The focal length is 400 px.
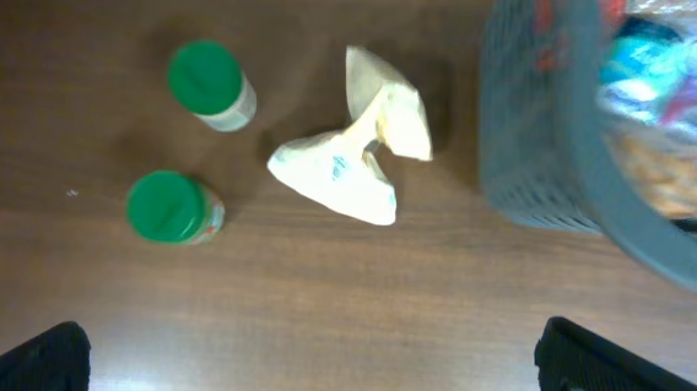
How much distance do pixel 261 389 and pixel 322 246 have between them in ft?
0.533

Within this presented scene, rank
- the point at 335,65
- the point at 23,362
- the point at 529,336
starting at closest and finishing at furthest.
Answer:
the point at 23,362
the point at 529,336
the point at 335,65

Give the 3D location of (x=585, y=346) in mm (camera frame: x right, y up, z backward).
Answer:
(48, -30, -81)

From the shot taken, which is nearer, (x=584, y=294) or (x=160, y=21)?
(x=584, y=294)

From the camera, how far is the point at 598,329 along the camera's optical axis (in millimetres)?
415

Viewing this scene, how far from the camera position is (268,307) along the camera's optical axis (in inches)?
16.64

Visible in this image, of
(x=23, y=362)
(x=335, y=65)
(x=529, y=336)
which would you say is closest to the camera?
(x=23, y=362)

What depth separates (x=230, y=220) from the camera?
435mm

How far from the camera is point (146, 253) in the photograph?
1.418 ft

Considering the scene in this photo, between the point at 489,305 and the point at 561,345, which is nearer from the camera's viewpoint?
the point at 561,345

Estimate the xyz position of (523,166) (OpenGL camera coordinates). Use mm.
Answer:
(115, 19, -265)

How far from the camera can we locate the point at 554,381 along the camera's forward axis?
90 millimetres

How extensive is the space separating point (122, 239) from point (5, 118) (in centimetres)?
20.8

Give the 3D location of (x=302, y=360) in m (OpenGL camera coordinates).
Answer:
(-0.049, -0.175, -0.415)

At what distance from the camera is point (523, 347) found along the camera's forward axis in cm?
41.3

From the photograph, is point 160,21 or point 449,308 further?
point 160,21

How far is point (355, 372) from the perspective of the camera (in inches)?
16.26

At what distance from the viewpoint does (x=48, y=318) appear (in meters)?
0.425

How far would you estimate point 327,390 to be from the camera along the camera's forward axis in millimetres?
411

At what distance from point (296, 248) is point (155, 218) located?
0.145 m

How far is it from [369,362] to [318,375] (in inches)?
2.20

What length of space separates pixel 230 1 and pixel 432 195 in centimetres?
32.7

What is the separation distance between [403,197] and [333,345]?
0.569 feet
